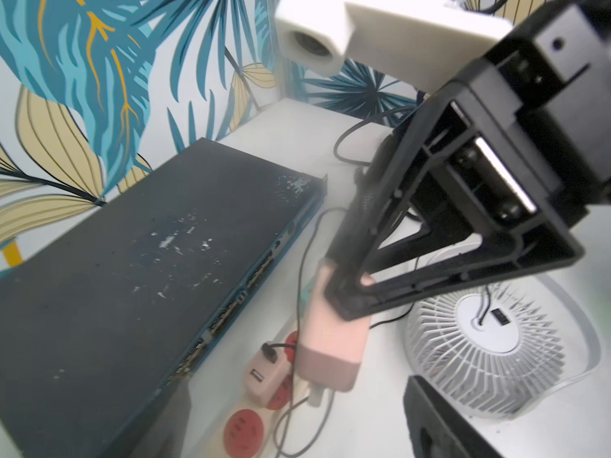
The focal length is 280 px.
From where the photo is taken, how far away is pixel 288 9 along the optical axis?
110mm

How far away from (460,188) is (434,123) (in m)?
0.024

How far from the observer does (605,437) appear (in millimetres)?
269

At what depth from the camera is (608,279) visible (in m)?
0.376

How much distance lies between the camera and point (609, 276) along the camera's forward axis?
0.379 m

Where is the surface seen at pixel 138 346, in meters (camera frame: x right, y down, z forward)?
(-0.179, 0.118, 0.291)

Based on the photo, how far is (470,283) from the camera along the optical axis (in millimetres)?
102

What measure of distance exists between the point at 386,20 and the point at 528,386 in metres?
0.284

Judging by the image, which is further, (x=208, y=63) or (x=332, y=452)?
(x=208, y=63)

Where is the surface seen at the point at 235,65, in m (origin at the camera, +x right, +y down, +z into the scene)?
(-0.167, -0.362, 0.651)

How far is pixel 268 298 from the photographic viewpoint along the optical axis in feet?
1.224

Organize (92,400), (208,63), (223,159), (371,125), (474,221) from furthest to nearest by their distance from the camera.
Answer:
(371,125), (208,63), (223,159), (92,400), (474,221)

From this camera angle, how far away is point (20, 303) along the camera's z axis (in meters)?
0.327

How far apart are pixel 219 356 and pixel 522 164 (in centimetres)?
33.4

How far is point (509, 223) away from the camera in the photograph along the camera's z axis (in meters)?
0.094

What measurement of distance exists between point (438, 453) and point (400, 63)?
13.6 cm

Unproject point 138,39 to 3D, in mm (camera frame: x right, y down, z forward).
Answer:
(-286, -304, 466)

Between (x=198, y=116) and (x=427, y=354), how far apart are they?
604mm

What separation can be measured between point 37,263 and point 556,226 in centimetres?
52.7

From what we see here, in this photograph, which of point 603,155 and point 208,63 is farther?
point 208,63

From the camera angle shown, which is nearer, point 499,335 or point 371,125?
point 499,335

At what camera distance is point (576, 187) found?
91 mm

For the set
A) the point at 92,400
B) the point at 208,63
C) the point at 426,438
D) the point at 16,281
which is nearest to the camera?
the point at 426,438
